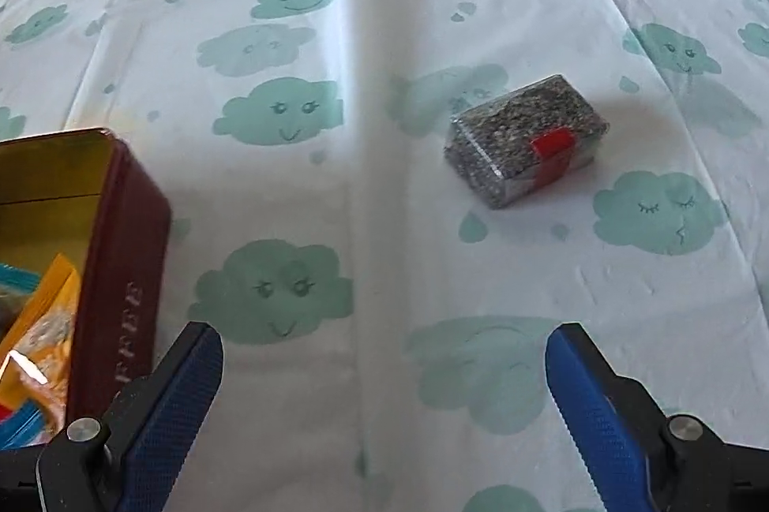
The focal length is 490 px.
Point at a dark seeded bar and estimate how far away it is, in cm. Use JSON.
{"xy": [515, 143], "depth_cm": 18.1}
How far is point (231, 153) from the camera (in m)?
0.219
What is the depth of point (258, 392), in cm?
16.2
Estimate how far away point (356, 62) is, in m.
0.232
